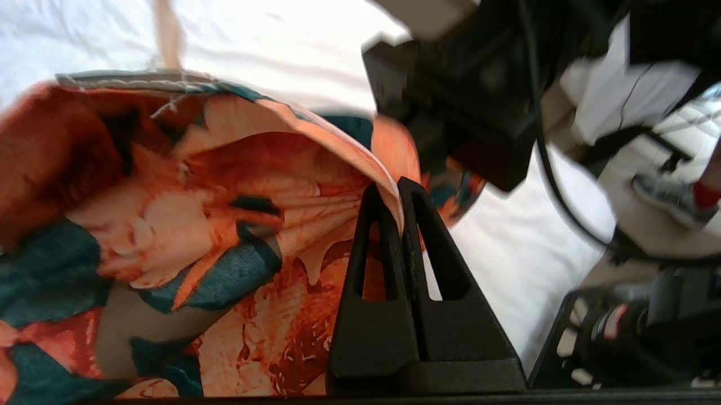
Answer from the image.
### Depth of the surface at (546,288) from the viewer? Tell me briefly.
Depth: 0.520 metres.

### Which of the surface at (582,193) and the surface at (504,314) is the camera farther from? Tell me briefly.
The surface at (582,193), I'd say.

### Depth reading at the surface at (340,35)? Tell me briefly.
Estimated at 0.627 metres.

### How far away from the viewer does the surface at (534,235) sit? Answer in a sentence.
Its depth is about 0.549 metres.

### distance camera the surface at (525,226)
Answer in a sentence.
I'd estimate 0.551 metres.

### What's the depth of the surface at (91,39) in this frame? Answer in a sentence.
I'd estimate 0.534 metres.

### Can you measure the surface at (546,288) to the surface at (582,193)? Tell me briefly.
Roughly 0.201 metres.

